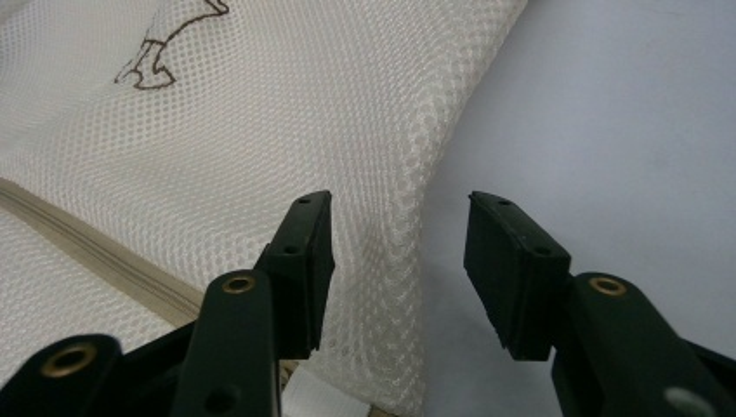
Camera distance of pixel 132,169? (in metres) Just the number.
0.181

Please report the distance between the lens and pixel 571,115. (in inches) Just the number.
5.8

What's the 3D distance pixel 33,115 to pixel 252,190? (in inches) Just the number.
6.9

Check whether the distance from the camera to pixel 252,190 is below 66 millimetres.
no

